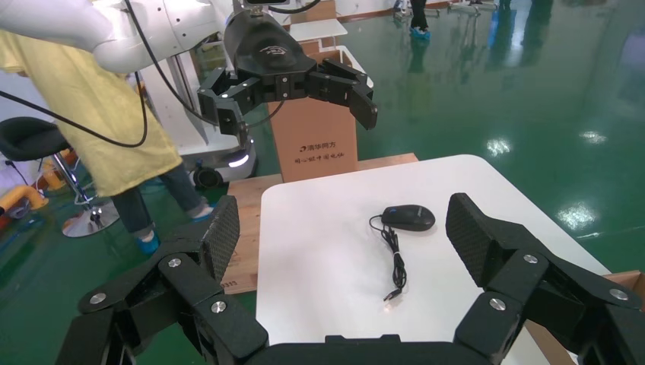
- I need the actual distance from the spot at (485, 330) to the spot at (205, 308), not the on-screen one.
[a] 0.10 m [b] 0.07 m
- [b]
- the spot at (465, 299) or the spot at (507, 318) nearer to camera
[a] the spot at (465, 299) [b] the spot at (507, 318)
- [b]
- Need depth of the spot at (205, 308) from the camera.
[a] 0.01 m [b] 0.02 m [c] 0.08 m [d] 0.04 m
- [c]
- depth from camera for the spot at (566, 279)
[a] 0.10 m [b] 0.05 m
- [a]
- Depth estimate for the spot at (485, 330), please.
[a] 0.05 m [b] 0.07 m
- [b]
- I'd like the distance from the camera to the spot at (613, 349).
[a] 0.15 m [b] 0.28 m [c] 0.08 m
- [c]
